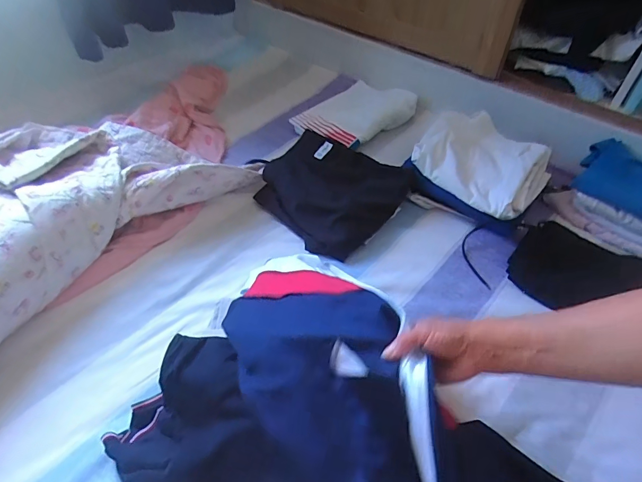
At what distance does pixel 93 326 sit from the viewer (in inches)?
25.74

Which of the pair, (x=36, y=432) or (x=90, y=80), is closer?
(x=36, y=432)

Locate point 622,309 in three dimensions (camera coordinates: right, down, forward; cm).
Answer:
(27.0, 6.1, 35.3)

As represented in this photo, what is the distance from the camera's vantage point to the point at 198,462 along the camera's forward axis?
483mm

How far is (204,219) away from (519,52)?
0.754 meters

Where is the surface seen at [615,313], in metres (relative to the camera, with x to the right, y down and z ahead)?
(0.265, 0.065, 0.355)

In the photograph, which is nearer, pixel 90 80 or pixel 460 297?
pixel 460 297

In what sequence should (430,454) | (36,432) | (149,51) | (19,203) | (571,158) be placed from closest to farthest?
(430,454)
(36,432)
(19,203)
(571,158)
(149,51)

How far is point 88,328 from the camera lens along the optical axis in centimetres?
65.1

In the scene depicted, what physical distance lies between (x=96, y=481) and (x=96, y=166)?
0.530 m

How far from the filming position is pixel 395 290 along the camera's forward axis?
0.703m

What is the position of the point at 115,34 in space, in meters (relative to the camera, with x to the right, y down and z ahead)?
(-0.524, -0.526, 1.003)

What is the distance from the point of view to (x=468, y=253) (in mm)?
751

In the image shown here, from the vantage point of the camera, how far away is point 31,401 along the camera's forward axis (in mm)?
578

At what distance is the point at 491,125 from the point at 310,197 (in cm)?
41.3

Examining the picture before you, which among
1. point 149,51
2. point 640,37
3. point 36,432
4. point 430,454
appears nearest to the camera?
point 430,454

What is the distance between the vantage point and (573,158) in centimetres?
88.6

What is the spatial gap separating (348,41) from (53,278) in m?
0.871

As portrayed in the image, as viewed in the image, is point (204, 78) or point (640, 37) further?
point (204, 78)

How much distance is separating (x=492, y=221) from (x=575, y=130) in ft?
1.071

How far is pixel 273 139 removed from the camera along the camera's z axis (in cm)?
102.1

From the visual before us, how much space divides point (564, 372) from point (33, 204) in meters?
0.771

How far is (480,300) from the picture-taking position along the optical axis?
0.688m
